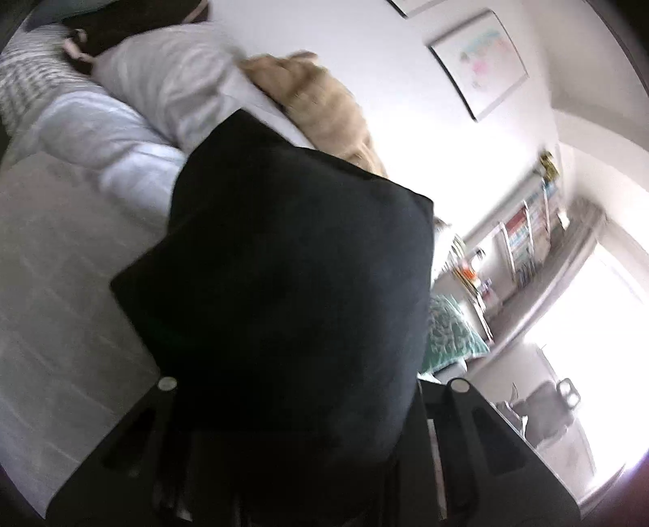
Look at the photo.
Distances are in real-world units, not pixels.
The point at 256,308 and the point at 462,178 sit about sixty-two inches from each other.
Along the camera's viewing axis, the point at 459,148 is forty-five inches out.
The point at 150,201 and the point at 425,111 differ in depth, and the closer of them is the point at 150,201.
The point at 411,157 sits forty-five inches from the camera.
